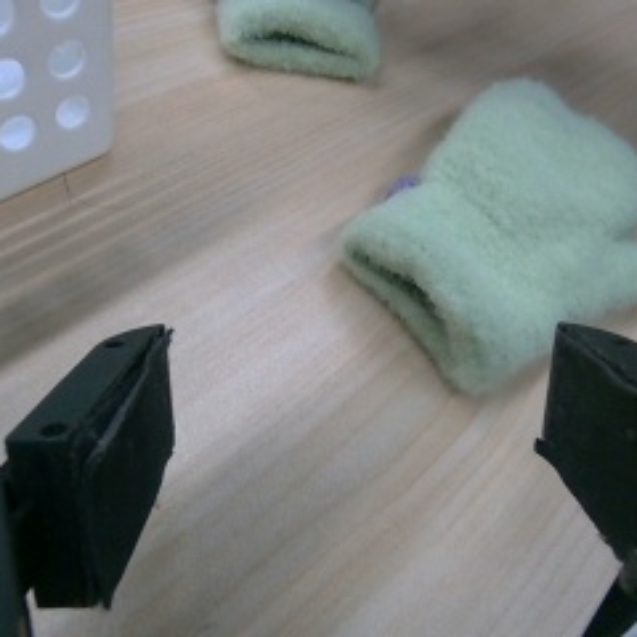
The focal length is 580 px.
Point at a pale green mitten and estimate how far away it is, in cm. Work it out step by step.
Position in the image: (497, 253)
Edges: (436, 149), (590, 321)
Size in the image = √((590 − 436)² + (321 − 149)²) = 231 px
Real size ≈ 6.8 cm
Depth = focal length × real size ÷ size in the image = 580 × 6.8 ÷ 231 = 17.1 cm
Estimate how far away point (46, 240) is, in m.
0.149
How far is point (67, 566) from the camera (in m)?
0.064
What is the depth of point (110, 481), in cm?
6.8
